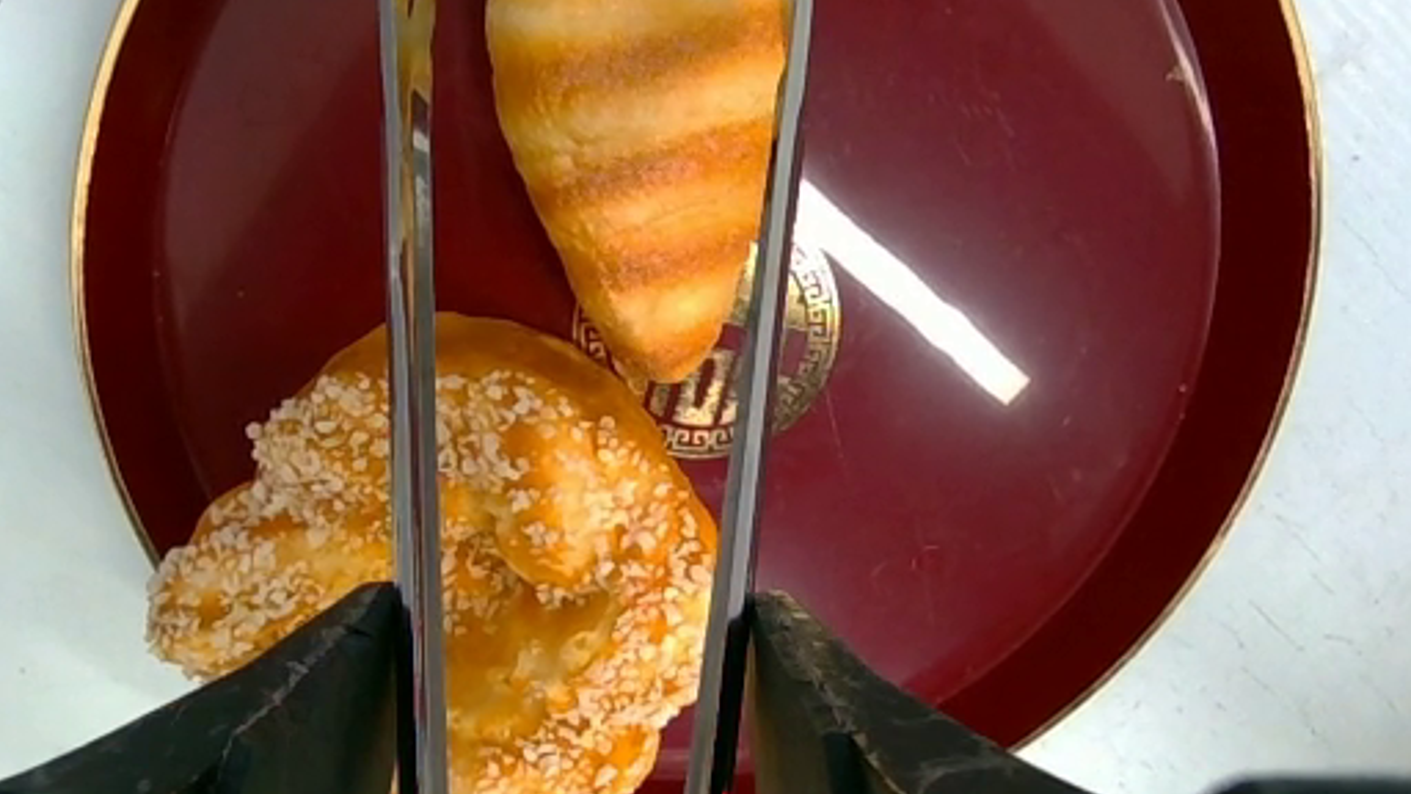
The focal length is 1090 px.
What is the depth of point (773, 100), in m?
0.220
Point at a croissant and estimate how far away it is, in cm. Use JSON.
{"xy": [637, 48], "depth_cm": 20.9}
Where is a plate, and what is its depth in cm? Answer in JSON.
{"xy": [1048, 310], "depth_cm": 28.6}
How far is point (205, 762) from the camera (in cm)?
8.6
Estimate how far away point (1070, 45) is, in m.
0.262
